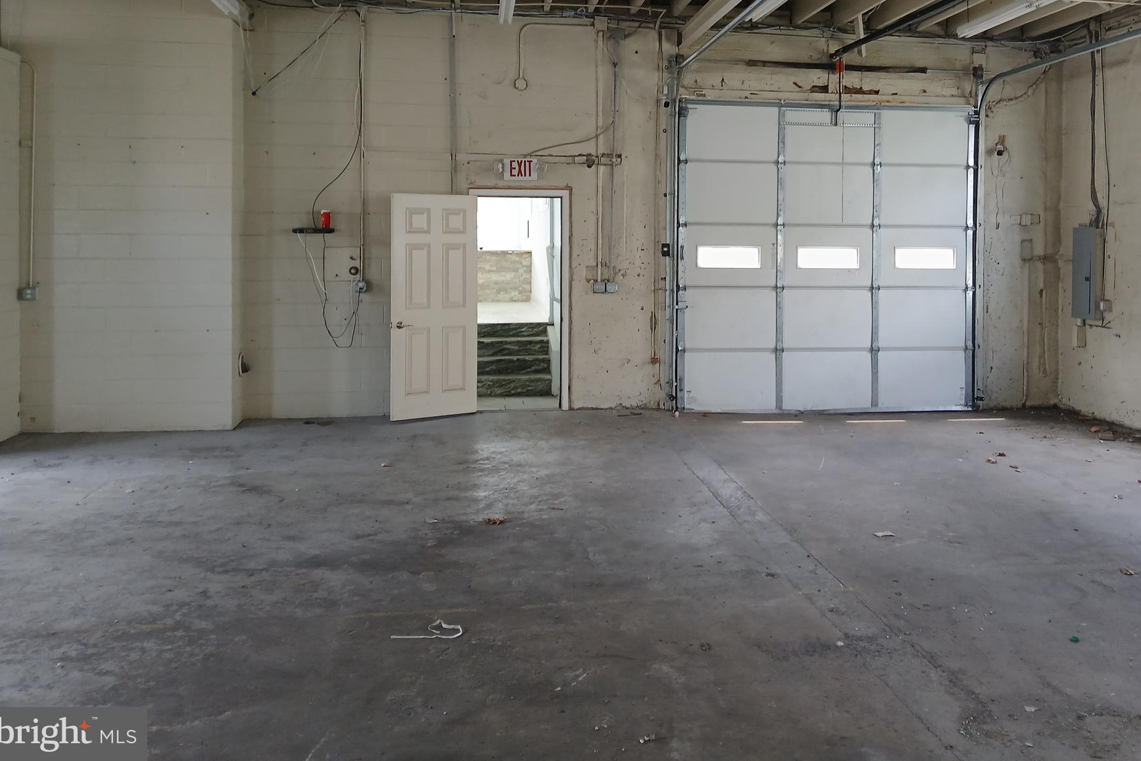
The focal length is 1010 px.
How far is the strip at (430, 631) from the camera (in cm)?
420.0
